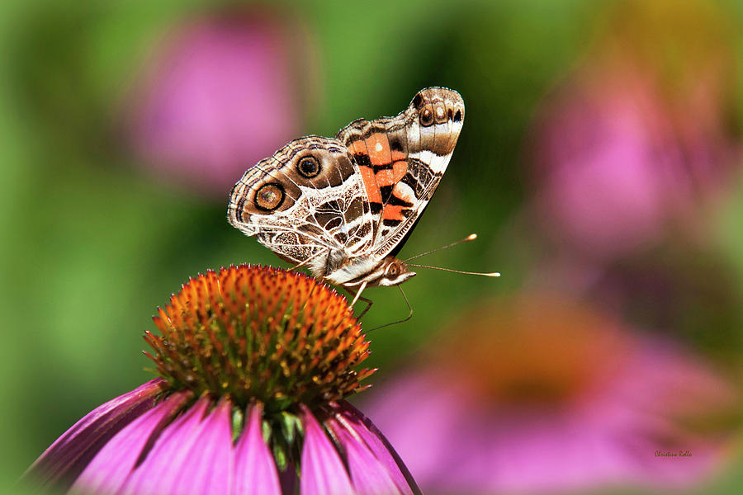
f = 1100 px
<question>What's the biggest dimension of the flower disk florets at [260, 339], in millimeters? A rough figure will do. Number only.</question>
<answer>31</answer>
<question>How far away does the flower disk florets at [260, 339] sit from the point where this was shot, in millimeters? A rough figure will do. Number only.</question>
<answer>154</answer>
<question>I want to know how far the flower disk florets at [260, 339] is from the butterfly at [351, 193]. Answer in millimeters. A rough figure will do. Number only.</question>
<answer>35</answer>
